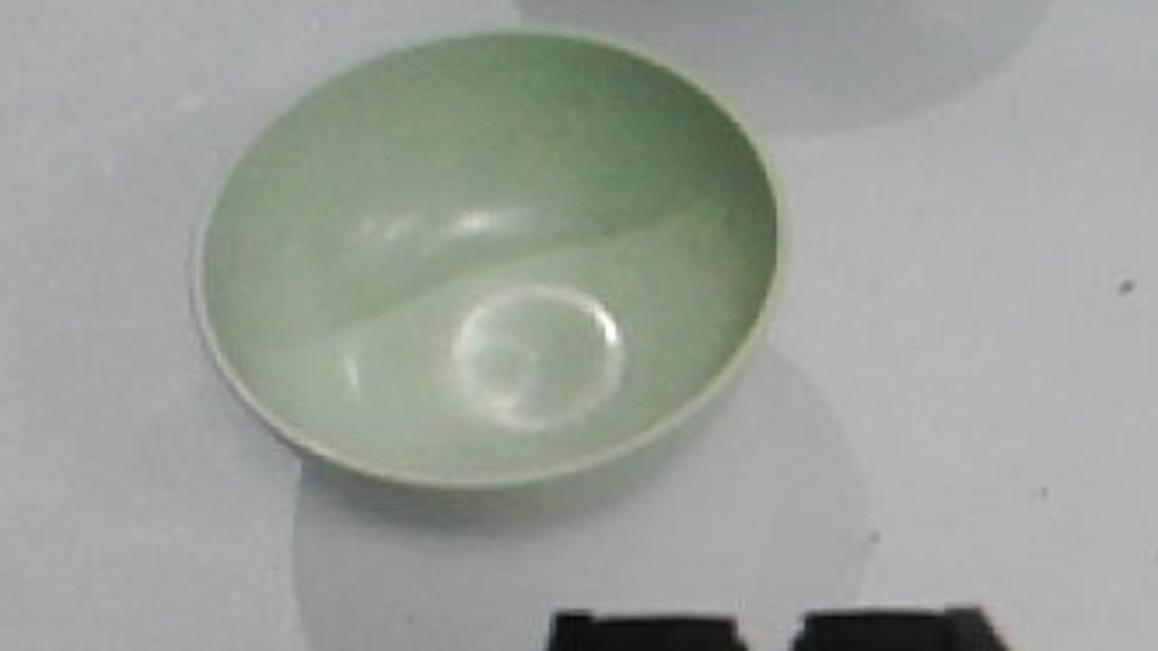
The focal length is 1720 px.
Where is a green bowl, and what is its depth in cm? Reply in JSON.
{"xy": [488, 264], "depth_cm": 46.3}
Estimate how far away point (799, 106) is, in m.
0.498
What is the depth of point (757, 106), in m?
0.498
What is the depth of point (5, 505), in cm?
41.5
